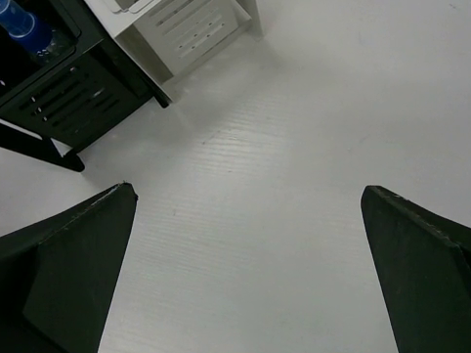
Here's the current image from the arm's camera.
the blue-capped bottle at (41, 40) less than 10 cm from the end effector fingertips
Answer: No.
